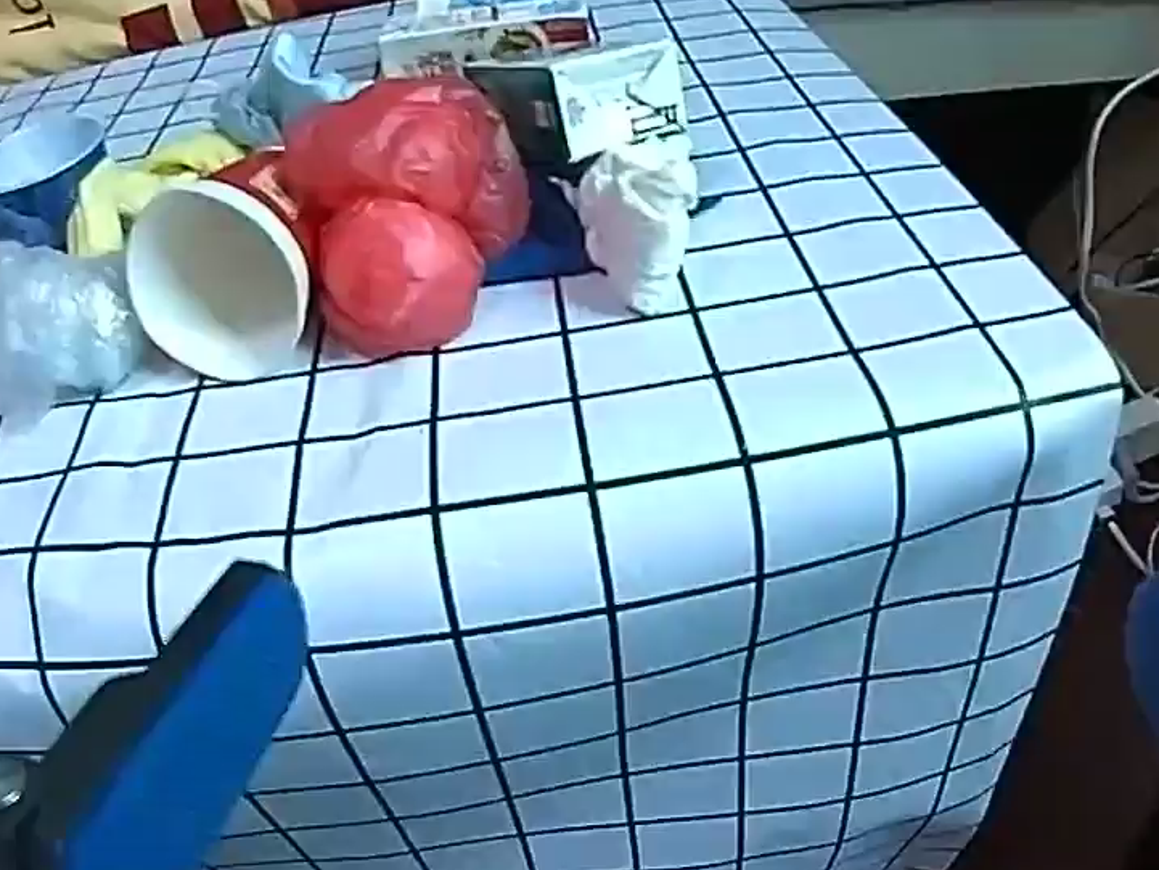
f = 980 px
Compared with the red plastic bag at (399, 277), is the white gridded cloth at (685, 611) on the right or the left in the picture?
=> right
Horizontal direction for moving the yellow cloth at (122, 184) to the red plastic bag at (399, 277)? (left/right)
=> right
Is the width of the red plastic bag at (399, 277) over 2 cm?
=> yes
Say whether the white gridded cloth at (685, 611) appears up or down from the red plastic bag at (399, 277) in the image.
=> down
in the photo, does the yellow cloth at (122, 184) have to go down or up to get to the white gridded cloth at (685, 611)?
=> down
